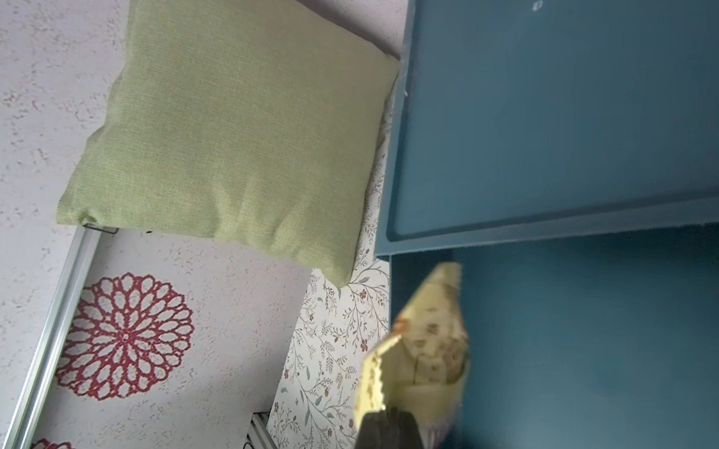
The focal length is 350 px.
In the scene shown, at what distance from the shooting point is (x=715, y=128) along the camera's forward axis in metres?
0.087

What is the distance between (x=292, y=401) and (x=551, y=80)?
672mm

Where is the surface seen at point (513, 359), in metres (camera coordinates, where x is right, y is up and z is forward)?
(0.087, -0.071, 0.186)

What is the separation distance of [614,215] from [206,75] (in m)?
0.517

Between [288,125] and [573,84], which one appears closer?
[573,84]

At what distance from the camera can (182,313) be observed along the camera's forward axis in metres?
0.690

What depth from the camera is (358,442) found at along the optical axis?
0.080 metres

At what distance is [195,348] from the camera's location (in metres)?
0.708

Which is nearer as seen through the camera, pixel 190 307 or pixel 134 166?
pixel 134 166

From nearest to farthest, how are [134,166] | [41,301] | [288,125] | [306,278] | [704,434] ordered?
[704,434], [134,166], [288,125], [41,301], [306,278]

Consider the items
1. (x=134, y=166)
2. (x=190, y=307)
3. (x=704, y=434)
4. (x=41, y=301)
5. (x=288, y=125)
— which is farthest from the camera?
(x=190, y=307)

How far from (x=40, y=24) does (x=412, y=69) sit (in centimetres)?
62.2

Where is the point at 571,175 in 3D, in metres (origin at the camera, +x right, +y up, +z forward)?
(0.075, 0.016, 0.116)

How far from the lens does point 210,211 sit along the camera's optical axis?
51.8 centimetres

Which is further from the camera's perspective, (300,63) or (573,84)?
(300,63)

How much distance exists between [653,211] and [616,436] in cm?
10.7

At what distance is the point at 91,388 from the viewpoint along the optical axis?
625 mm

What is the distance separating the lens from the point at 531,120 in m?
0.136

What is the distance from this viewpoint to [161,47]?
48.4 cm

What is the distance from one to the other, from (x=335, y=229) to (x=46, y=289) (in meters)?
0.456

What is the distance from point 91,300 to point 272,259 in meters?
0.305

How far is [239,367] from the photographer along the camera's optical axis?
757mm

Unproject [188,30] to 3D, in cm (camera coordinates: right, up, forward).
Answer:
(-22.6, 24.1, 49.2)
